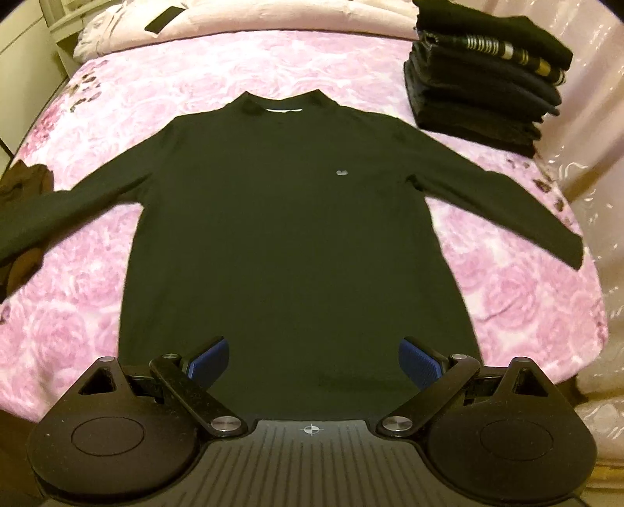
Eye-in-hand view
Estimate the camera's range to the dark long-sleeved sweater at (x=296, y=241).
Approximately 39.8 centimeters.

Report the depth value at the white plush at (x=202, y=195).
Not visible.

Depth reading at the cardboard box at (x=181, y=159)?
Not in view.

